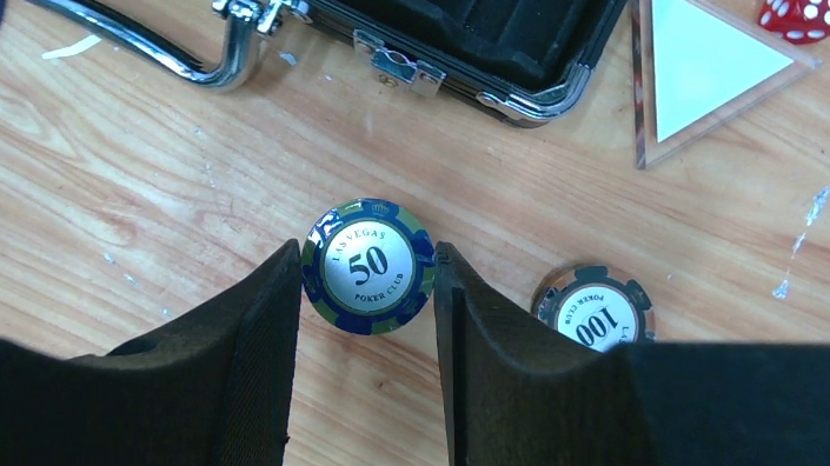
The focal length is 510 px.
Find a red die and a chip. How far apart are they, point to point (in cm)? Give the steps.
Red die: at (807, 6), depth ≈ 16.1 cm
Chip: at (366, 247), depth ≈ 14.6 cm
Gap in the image plane ≈ 15.9 cm
Depth gap = 16.1 - 14.6 = 1.5 cm
Straight-line distance = √(gap in the image plane² + depth gap²) = √(15.9² + 1.5²) = 16.0 cm
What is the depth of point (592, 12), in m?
0.146
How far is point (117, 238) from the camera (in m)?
0.174
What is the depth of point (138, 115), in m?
0.176
